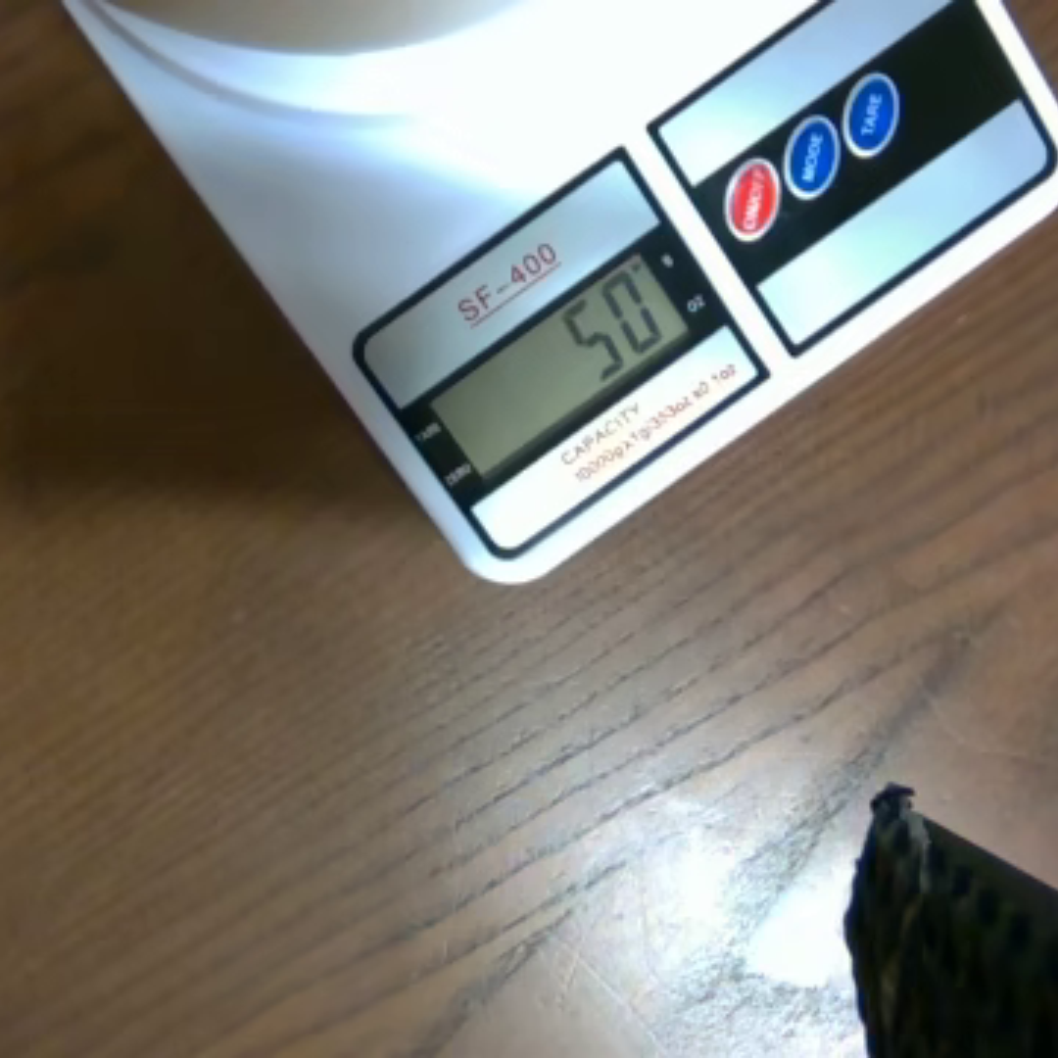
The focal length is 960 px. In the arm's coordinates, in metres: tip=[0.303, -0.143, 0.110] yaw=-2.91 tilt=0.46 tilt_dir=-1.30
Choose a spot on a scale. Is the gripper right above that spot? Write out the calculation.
Scale: at (592, 210)
Going straight down, the gripper lands at: (418, 680)
Gap right in the image ≈ 0.033 m
Gap up in the image ≈ 0.098 m
Image right, in the arm's axes = (cos(yaw), sin(yaw)) = (cos(-2.91), sin(-2.91)) = (-0.973, -0.230)
Image up, in the arm's axes = (-sin(yaw), cos(yaw)) = (0.230, -0.973)
Move = gap right · image right + gap up · image up = 0.033 · (-0.973, -0.230) + 0.098 · (0.230, -0.973) = (-0.010, -0.103) m
New position = tip + move = (0.303, -0.143) + (-0.010, -0.103) = (0.293, -0.246) m
Length of the move = √((-0.010)² + (-0.103)²) = 0.103 m
Lined up (within 0.02 m)? 0.103 ≥ 0.02, so no
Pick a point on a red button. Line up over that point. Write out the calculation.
Red button: at (753, 192)
Going straight down, the gripper lands at: (418, 680)
Gap right in the image ≈ 0.066 m
Gap up in the image ≈ 0.103 m
Image right, in the arm's axes = (cos(yaw), sin(yaw)) = (cos(-2.91), sin(-2.91)) = (-0.973, -0.230)
Image up, in the arm's axes = (-sin(yaw), cos(yaw)) = (0.230, -0.973)
Move = gap right · image right + gap up · image up = 0.066 · (-0.973, -0.230) + 0.103 · (0.230, -0.973) = (-0.041, -0.115) m
New position = tip + move = (0.303, -0.143) + (-0.041, -0.115) = (0.262, -0.258) m
Length of the move = √((-0.041)² + (-0.115)²) = 0.122 m
Lined up already (within 0.02 m)? 0.122 ≥ 0.02, so no
